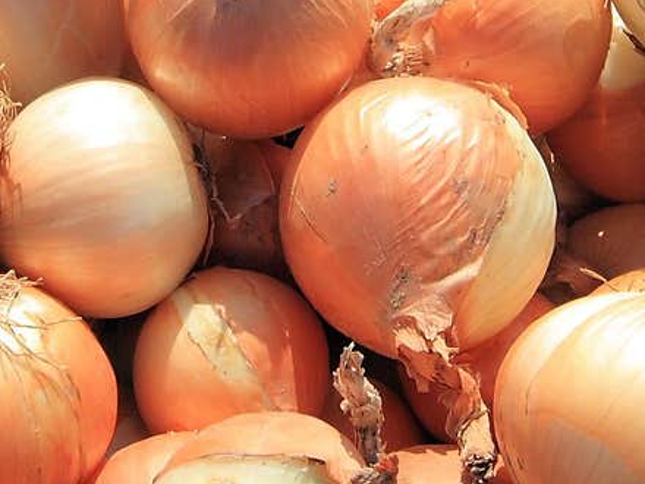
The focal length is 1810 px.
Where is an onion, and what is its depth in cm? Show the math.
Pixel: (419, 228)
Edge pixels: (383, 81), (477, 475)
Size in the image = √((477 - 383)² + (475 - 81)²) = 405 px
Real size ≈ 12.9 cm
Distance = focal length × real size / size in the image = 1810 × 12.9 / 405 = 57.7 cm
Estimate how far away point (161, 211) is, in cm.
59.4
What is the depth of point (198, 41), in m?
0.59
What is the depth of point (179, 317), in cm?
60.2
